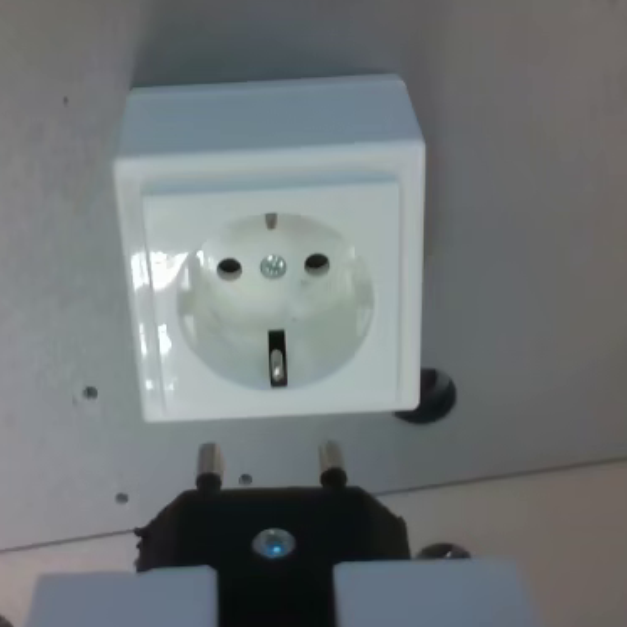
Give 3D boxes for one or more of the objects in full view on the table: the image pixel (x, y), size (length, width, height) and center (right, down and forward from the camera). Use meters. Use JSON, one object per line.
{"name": "white power socket", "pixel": [273, 232], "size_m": [0.060, 0.059, 0.051], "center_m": [-0.009, -0.017, 0.226]}

